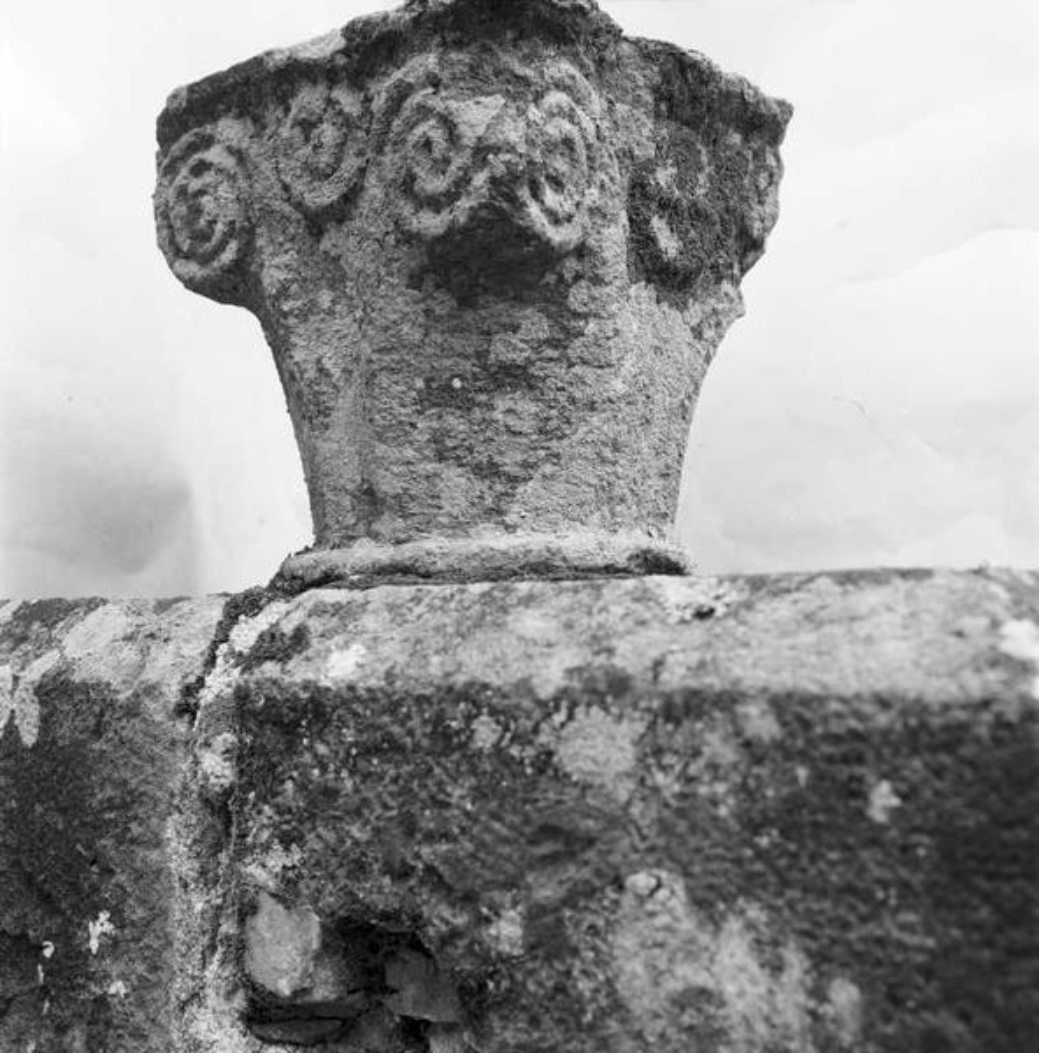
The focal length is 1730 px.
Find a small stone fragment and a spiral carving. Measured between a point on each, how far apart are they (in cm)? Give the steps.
Small stone fragment: at (281, 946), depth ≈ 98.8 cm
Spiral carving: at (494, 155), depth ≈ 107.1 cm
Offset in the image plane ≈ 48.6 cm
Depth offset = 107.1 - 98.8 = 8.3 cm
Total distance = √(offset in the image plane² + depth offset²) = √(48.6² + 8.3²) = 49.3 cm
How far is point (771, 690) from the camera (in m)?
0.826
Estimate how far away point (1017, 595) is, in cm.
81.8
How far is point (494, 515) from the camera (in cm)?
112.6
